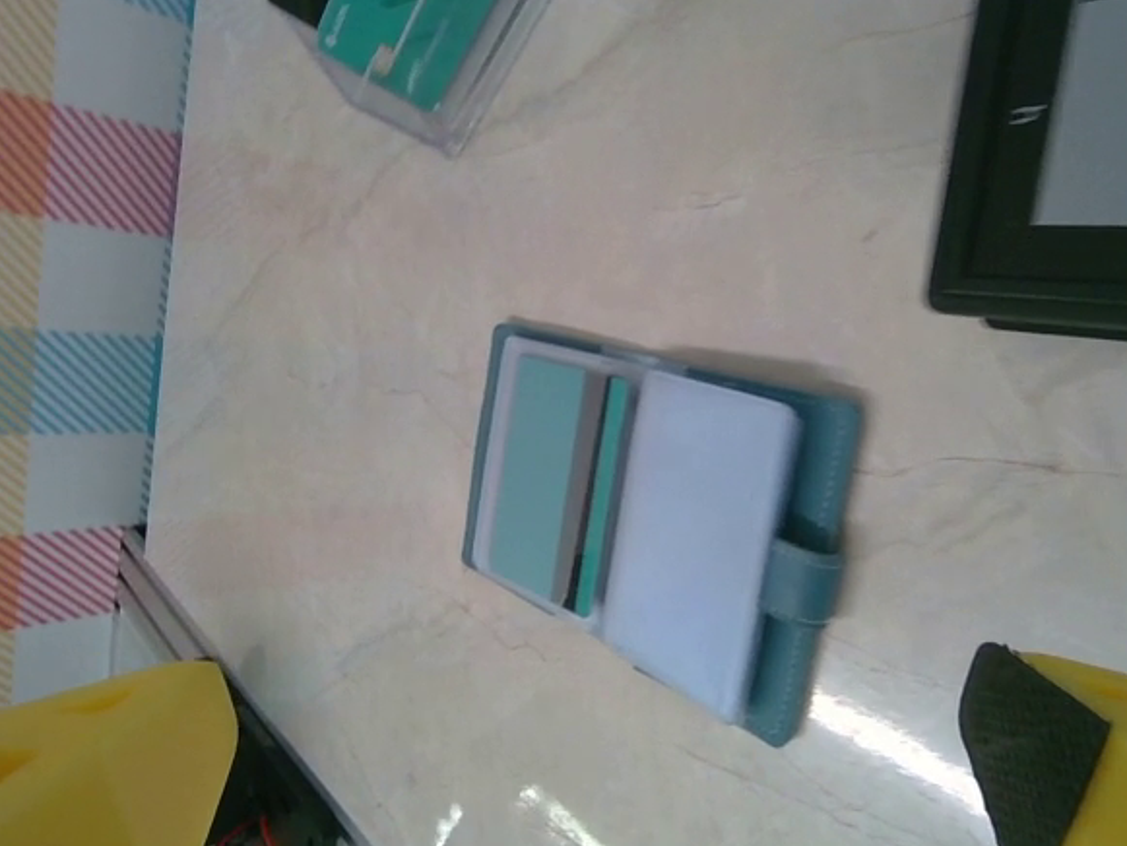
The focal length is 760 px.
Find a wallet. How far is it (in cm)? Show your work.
Location: (660, 499)
Edge pixels: (622, 655), (688, 366)
Size in the image = sqrt((688 - 622)^2 + (655 - 366)^2) = 296 px
True size: about 9.9 cm
Distance = focal length * true size / size in the image = 760 * 9.9 / 296 = 25.4 cm
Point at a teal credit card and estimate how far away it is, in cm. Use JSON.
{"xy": [410, 8], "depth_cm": 31.0}
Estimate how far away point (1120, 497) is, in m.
0.17
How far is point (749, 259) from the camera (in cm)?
23.5
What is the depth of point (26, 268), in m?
0.58
